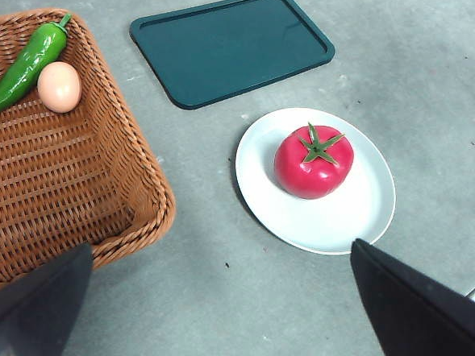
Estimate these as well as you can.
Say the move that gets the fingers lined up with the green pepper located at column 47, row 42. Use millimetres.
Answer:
186 to the left, then 55 up
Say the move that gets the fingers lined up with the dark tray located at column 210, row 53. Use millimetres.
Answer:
18 to the left, then 36 up
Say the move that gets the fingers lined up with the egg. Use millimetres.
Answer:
170 to the left, then 19 up
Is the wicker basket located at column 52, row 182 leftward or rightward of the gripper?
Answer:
left
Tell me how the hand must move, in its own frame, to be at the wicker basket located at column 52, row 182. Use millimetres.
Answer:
171 to the left, then 75 down, then 231 forward
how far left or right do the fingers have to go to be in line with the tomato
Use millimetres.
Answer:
88 to the right
